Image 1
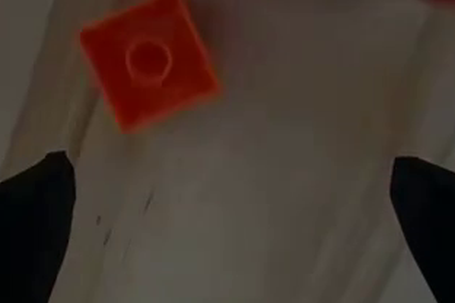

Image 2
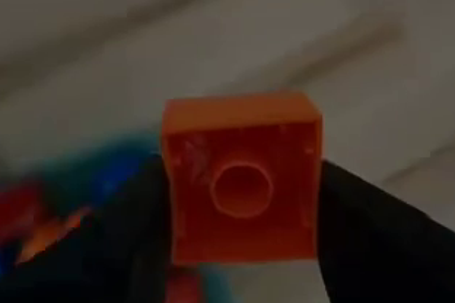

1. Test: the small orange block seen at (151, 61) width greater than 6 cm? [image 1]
Nope.
